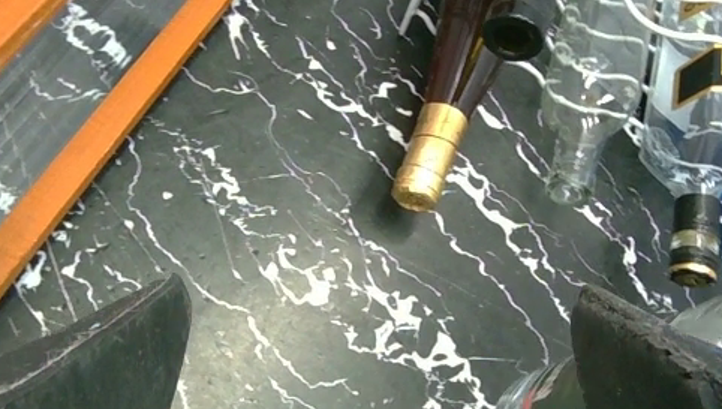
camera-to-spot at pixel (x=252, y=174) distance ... 15.5 inches
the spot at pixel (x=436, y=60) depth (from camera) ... 16.3 inches
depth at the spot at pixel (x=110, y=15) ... 16.1 inches
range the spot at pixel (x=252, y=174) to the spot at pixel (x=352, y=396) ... 5.6 inches
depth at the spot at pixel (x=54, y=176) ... 13.3 inches
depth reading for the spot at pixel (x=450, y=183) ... 17.0 inches
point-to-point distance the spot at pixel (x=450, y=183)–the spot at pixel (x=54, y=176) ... 9.3 inches
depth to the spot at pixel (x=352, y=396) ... 14.2 inches
